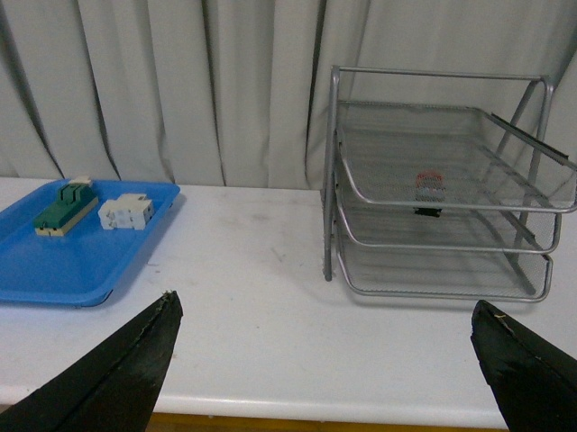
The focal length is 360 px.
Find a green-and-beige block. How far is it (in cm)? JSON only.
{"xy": [63, 205], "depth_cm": 60.4}
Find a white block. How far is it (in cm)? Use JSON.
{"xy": [124, 212], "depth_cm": 58.3}
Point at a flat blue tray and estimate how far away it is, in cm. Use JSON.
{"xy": [63, 261], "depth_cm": 52.3}
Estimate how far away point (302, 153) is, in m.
0.686
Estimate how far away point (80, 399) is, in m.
0.062
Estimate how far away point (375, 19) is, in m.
0.557
